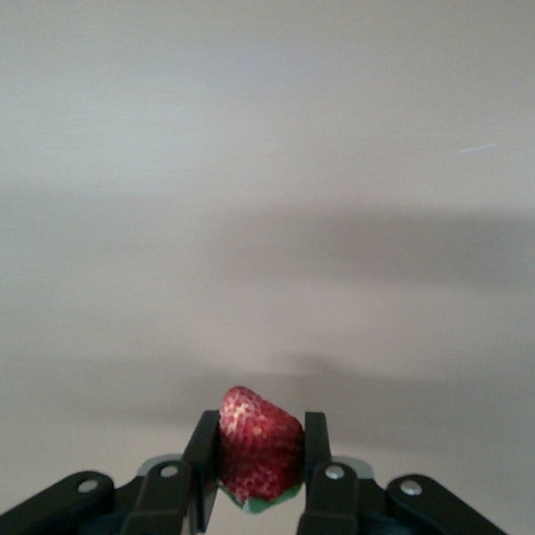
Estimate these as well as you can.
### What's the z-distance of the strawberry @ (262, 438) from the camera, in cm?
Roughly 13.7 centimetres

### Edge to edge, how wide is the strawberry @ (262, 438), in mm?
Roughly 26 millimetres

